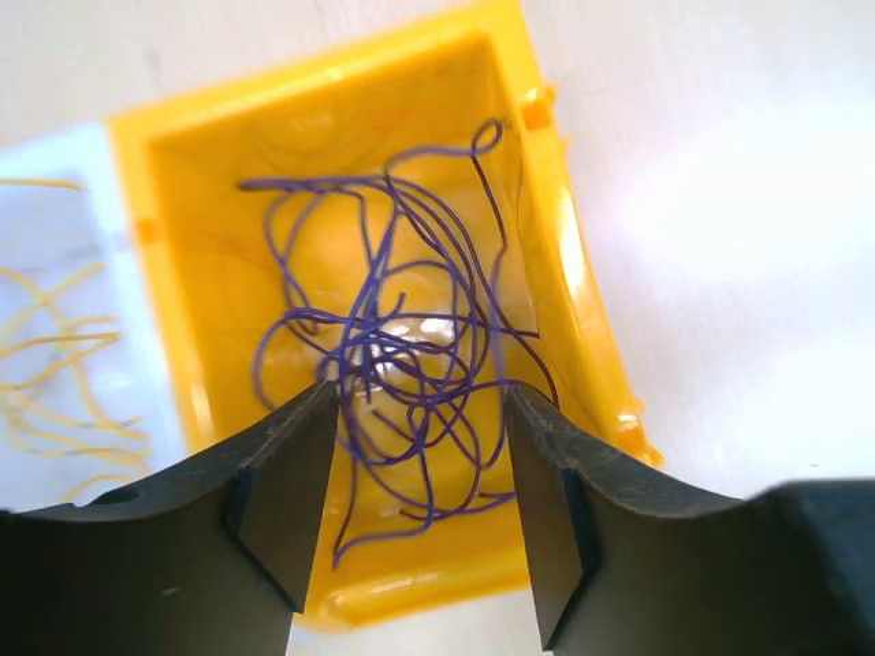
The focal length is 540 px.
Where is the yellow bin at (574, 315) left-right relative to the gripper fingers, and how far (centimeters)? Format: JSON Count left as positive. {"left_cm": -4.3}
How much further along its pointing direction must the tool tip go to reach the level of the yellow bin at (574, 315) (centimeters)? Format: JSON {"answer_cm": 1.5}
